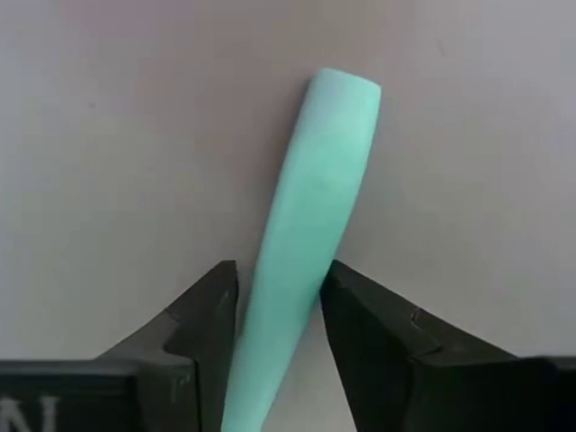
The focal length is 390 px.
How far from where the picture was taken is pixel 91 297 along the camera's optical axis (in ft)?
0.32

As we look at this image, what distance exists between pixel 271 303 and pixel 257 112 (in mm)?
47

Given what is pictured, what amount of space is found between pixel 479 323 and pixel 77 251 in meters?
0.11

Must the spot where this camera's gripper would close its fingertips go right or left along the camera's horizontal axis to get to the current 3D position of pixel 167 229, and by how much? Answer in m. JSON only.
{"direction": "left", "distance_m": 0.031}

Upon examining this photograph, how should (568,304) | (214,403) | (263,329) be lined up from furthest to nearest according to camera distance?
(568,304)
(263,329)
(214,403)

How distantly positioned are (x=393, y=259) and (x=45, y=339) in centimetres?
9.5

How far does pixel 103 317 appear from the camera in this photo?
3.91 inches

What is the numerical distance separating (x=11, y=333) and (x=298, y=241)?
8.0cm

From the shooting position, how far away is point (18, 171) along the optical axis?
0.09m

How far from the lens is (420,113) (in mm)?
102

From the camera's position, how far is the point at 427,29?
9.9 centimetres

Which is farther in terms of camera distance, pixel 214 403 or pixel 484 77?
pixel 484 77

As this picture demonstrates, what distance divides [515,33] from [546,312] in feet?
0.24

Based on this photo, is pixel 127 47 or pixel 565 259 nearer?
pixel 127 47

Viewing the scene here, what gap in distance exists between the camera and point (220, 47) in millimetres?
93

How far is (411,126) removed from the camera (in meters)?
0.10

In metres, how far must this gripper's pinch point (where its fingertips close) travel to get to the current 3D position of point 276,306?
0.02

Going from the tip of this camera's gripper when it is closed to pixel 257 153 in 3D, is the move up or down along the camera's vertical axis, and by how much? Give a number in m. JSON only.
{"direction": "up", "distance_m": 0.034}

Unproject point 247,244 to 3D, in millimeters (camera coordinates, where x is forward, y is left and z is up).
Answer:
(102, 11, -7)

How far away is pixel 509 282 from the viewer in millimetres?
111

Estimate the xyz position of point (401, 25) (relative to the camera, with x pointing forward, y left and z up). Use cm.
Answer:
(9.8, -2.8, 4.7)

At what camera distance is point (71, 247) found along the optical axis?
9.6cm

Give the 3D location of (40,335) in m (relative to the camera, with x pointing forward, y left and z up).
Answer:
(0.098, 0.066, -0.032)

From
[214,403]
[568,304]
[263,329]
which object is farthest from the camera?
[568,304]

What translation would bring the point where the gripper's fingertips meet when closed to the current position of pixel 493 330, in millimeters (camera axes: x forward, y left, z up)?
(3, -57, -14)

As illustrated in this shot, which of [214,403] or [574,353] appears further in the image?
[574,353]

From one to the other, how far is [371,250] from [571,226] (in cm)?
5.4
